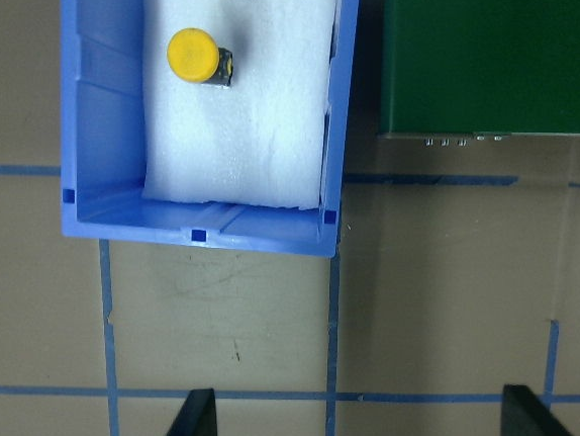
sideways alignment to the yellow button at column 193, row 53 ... Left: 10.7cm
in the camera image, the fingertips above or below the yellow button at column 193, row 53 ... Below
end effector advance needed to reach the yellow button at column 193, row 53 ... 21.2cm
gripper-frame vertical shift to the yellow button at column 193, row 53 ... Up: 17.1cm
